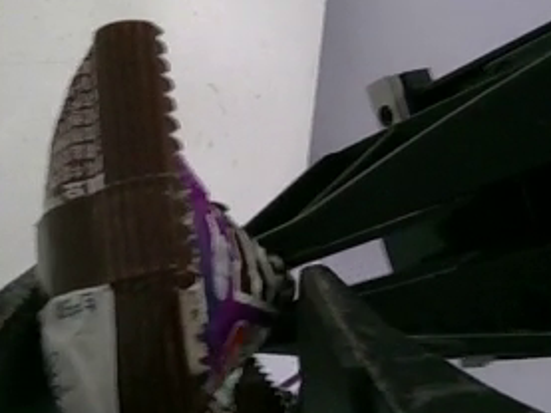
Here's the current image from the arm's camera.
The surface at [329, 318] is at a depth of 0.112 meters.
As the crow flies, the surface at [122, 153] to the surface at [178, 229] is 0.012 meters.
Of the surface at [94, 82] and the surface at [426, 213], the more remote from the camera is the surface at [426, 213].
